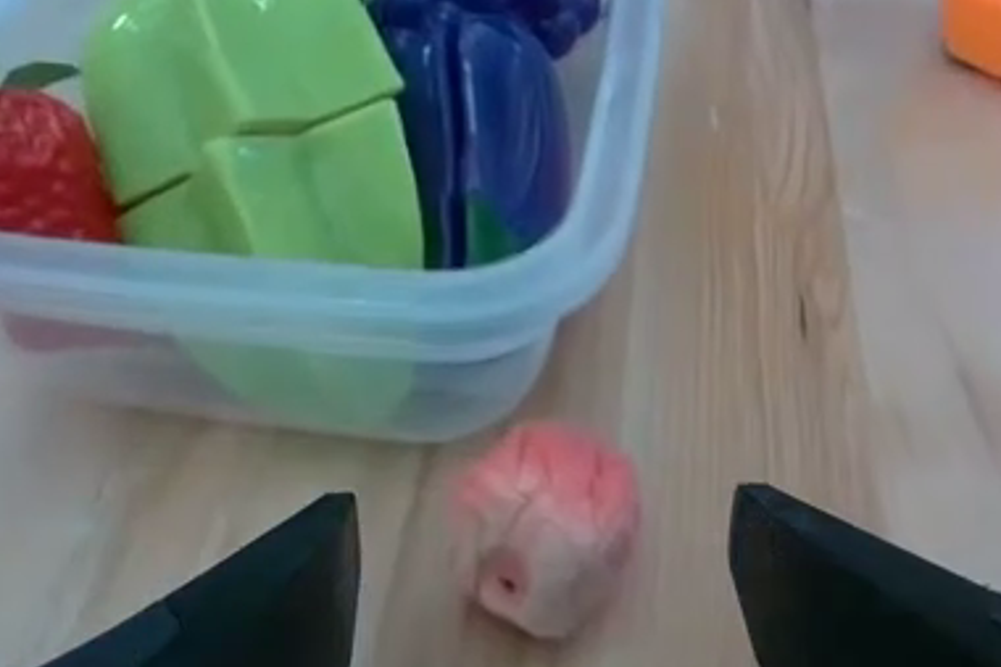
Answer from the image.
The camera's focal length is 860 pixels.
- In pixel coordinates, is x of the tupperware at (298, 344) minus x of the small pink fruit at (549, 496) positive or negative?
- Negative
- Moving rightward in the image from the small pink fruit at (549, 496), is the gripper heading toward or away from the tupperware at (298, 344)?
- Away from
